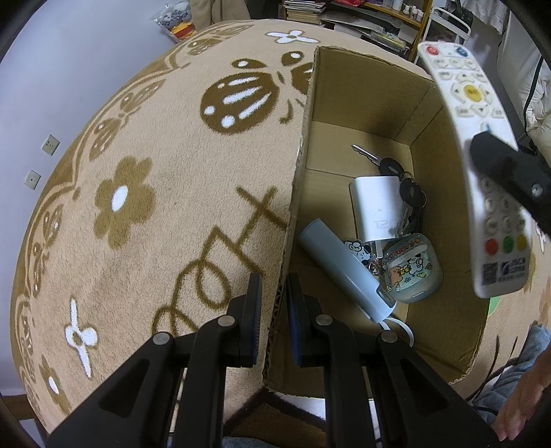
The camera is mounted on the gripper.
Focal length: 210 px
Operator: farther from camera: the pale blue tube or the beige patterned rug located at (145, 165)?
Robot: The beige patterned rug
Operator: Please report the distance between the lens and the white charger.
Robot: Approx. 6.9in
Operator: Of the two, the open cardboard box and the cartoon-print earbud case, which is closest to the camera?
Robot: The cartoon-print earbud case
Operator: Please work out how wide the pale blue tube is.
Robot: Approx. 1.1in
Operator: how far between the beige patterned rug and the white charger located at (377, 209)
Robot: Approx. 10.6in
